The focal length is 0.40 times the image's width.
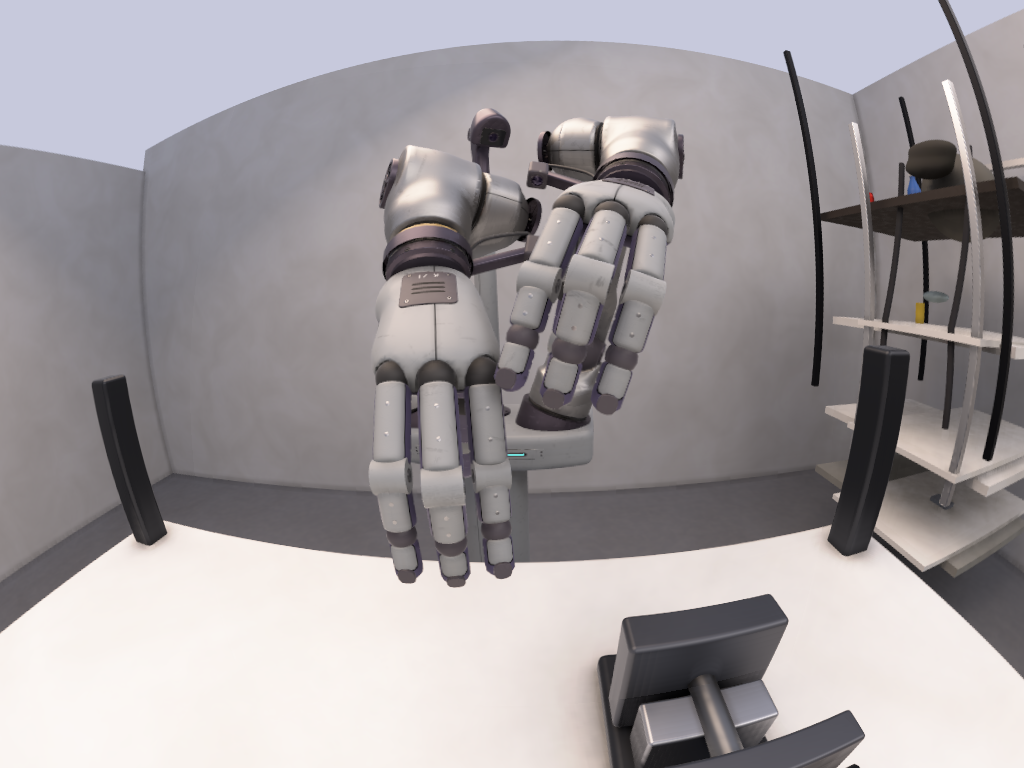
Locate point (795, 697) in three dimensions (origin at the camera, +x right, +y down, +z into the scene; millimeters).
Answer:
(266, 294, 237)

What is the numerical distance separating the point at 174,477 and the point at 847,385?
486.2 cm

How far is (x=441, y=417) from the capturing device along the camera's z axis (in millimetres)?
179

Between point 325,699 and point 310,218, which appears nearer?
point 325,699

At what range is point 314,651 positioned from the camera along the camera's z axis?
345mm

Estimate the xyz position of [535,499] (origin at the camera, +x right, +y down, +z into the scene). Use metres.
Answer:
(0.130, 0.638, 2.203)

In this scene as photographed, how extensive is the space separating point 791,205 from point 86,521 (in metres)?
4.810

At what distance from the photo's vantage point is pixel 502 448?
0.195m

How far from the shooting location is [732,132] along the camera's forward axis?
1.782 m

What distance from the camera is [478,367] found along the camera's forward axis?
19.7cm

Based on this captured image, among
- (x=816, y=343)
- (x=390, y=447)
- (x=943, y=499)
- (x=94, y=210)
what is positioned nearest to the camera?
(x=390, y=447)

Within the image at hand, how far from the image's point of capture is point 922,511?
881 mm

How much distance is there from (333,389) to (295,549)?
1824 mm

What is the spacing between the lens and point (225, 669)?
288 mm

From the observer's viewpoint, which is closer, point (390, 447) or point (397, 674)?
point (390, 447)

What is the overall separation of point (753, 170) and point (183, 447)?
4.244 metres

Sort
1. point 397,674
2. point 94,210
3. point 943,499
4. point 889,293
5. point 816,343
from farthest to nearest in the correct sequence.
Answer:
point 94,210
point 816,343
point 889,293
point 943,499
point 397,674

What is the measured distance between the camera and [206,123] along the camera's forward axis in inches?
73.60

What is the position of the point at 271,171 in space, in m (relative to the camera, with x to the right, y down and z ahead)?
(-1.453, -1.284, 1.948)

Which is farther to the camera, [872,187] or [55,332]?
[872,187]

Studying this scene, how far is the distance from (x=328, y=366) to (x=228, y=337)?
0.790 m

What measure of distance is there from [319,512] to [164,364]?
5.628ft

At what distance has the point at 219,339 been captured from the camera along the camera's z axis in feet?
7.168
